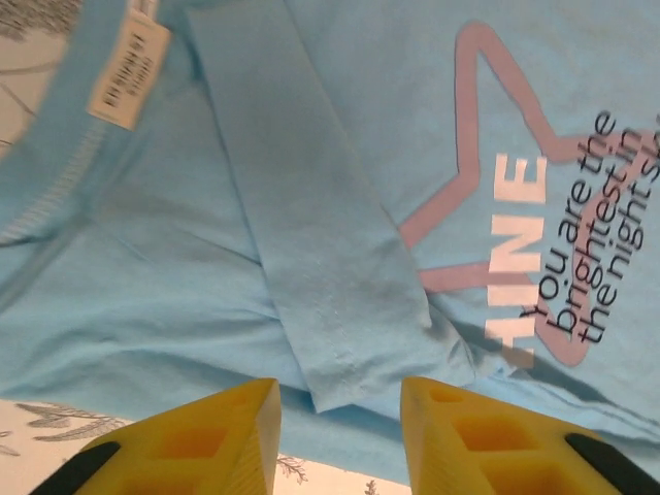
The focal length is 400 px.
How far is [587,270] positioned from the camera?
0.721ft

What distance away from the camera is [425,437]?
2.80 inches

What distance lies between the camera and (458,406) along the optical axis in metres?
0.073

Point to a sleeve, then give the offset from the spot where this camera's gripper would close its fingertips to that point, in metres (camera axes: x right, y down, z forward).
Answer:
[309, 237], offset (-0.012, -0.039, 0.080)

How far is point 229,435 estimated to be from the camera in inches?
2.60

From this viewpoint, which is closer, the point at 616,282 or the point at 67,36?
the point at 67,36

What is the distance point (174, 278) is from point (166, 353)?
0.030 metres

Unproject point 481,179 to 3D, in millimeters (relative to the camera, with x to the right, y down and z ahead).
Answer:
(73, -34, 197)

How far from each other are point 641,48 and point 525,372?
191mm

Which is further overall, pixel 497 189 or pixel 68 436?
pixel 497 189

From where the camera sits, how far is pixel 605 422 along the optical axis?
22.7cm

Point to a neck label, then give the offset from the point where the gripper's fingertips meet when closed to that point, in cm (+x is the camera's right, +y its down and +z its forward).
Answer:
[129,70], offset (-7.9, -10.1, 5.6)

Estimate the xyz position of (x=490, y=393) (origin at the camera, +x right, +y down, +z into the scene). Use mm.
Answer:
(80, 74, 204)

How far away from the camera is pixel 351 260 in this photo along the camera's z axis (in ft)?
0.588

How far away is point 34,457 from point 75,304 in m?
0.059

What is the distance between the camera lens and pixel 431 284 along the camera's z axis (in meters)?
0.192

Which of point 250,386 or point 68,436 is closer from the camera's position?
point 250,386

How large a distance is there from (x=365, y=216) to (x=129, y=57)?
0.368 ft

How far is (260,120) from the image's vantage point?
165 millimetres
